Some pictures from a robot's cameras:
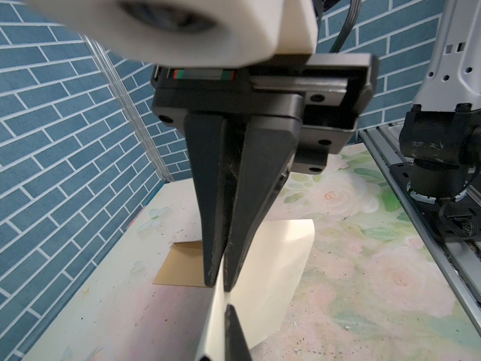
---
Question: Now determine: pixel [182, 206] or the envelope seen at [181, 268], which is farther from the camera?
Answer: Pixel [182, 206].

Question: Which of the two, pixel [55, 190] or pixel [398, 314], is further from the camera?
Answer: Pixel [55, 190].

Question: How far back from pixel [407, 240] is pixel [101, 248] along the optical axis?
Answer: 22.8cm.

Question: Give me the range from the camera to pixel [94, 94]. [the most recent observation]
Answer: 62.8cm.

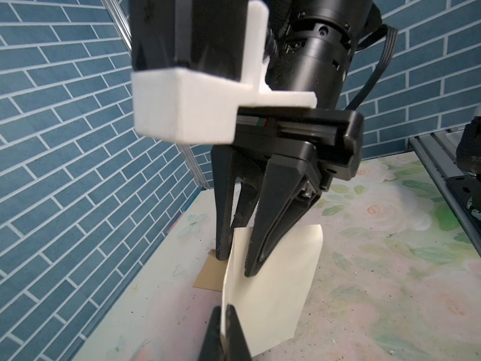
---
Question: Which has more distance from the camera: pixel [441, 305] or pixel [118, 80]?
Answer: Pixel [118, 80].

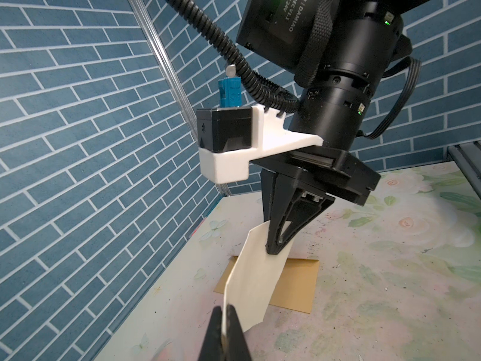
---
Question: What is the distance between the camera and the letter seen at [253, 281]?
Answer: 18.3cm.

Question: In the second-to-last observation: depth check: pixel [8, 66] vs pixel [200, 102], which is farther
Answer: Pixel [8, 66].

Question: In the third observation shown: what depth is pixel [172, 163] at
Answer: 73.9cm.

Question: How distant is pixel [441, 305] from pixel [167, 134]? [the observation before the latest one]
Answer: 39.4cm.

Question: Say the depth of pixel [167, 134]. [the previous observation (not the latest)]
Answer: 6.3cm.

